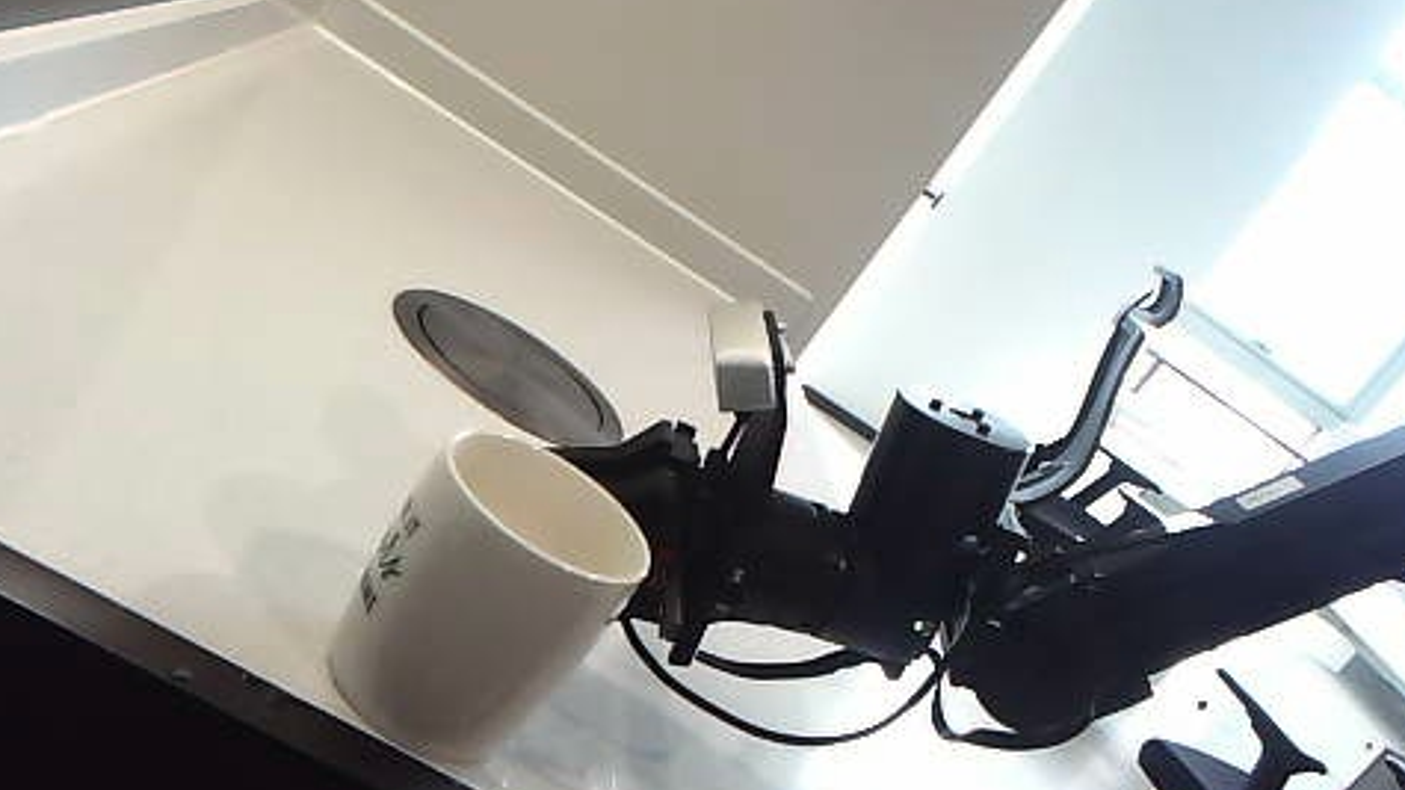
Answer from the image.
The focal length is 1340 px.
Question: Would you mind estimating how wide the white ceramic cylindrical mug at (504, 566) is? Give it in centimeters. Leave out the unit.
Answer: 8.0

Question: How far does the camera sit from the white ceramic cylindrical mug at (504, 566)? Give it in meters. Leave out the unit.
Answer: 0.448

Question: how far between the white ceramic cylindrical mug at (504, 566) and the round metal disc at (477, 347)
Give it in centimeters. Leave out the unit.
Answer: 41.8

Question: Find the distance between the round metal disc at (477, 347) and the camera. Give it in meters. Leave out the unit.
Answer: 0.850

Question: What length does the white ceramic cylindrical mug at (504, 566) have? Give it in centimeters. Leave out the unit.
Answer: 11.7

